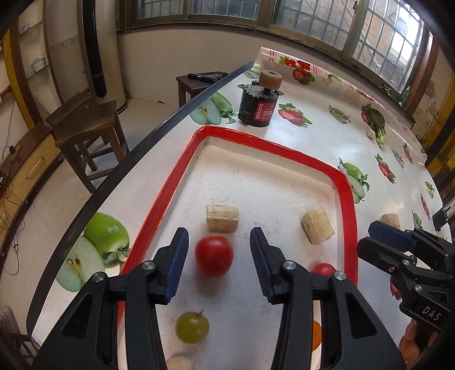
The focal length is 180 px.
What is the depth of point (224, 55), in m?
1.05
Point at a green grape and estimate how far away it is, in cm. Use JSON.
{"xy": [192, 326], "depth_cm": 9.4}
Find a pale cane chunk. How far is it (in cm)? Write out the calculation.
Position in the image: (222, 217)
Endpoints: (206, 217), (238, 219)
Span in pixels = √((238 - 206)² + (219 - 217)²) = 32 px
Real span ≈ 2.8 cm
Distance from the camera = focal length × real span / span in pixels = 180 × 2.8 / 32 = 15.7 cm
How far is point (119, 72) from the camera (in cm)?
124.7
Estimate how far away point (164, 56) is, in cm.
118.8
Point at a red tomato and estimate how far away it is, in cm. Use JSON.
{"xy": [213, 256], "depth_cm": 12.4}
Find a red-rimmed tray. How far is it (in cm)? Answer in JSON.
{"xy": [170, 182], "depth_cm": 15.7}
